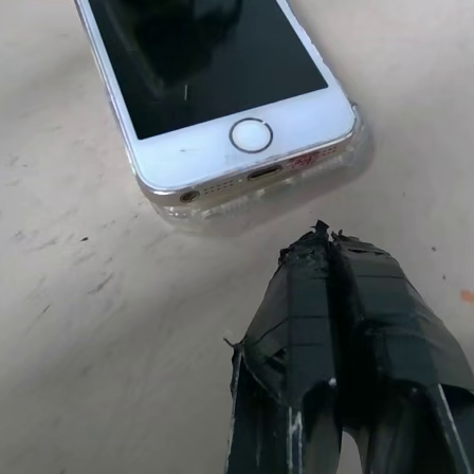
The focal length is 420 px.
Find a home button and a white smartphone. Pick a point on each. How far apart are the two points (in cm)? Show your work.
Home button: at (251, 134), depth ≈ 10.9 cm
White smartphone: at (224, 95), depth ≈ 11.4 cm
Gap across the image ≈ 1.4 cm
Depth gap = 11.4 − 10.9 = 0.5 cm
Total distance = √(gap across the image² + depth gap²) = √(1.4² + 0.5²) = 1.5 cm
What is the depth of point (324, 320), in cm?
6.4
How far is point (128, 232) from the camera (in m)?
0.116
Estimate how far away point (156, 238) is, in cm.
11.6
